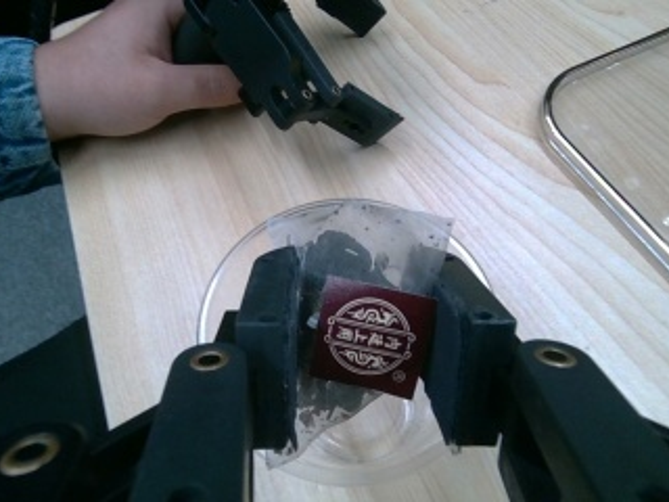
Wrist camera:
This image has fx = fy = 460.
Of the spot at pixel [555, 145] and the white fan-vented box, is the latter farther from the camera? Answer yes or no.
I can't find the white fan-vented box in this picture.

Point to the dark red label, then give the depth in inches.
[371, 337], 3 in

How far off is the spot at pixel [575, 105] from whoever took this picture? Round it.
Looks like 10 in.

